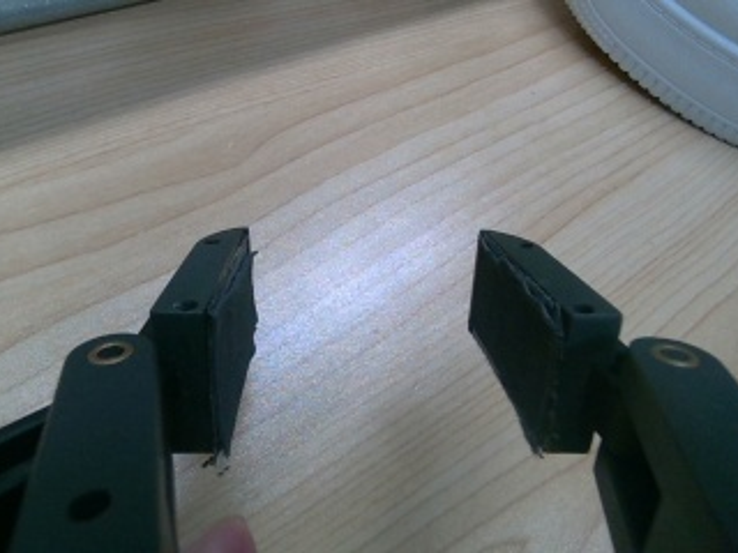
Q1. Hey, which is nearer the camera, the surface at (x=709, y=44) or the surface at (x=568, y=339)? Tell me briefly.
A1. Closer: the surface at (x=568, y=339)

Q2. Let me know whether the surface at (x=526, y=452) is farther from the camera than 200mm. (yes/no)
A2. No

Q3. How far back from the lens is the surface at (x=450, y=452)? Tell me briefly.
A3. Maybe 122mm.

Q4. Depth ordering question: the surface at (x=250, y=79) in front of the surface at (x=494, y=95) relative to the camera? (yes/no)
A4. Yes

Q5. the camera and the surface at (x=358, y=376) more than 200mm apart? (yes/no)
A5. No

